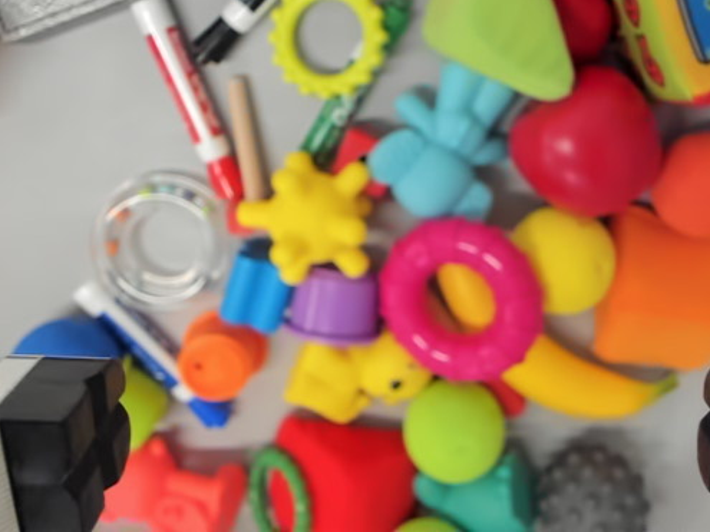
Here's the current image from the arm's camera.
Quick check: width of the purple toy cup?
0.05 m
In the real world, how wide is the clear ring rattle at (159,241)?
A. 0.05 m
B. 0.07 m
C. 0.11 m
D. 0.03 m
B
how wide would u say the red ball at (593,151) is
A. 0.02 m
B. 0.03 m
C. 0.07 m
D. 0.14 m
C
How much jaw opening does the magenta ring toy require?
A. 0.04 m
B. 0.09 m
B
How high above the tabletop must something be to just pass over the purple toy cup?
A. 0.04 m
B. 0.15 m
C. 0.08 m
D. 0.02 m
A
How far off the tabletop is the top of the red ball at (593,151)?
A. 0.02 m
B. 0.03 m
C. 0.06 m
C
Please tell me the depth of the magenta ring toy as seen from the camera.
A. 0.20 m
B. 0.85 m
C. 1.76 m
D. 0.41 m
D
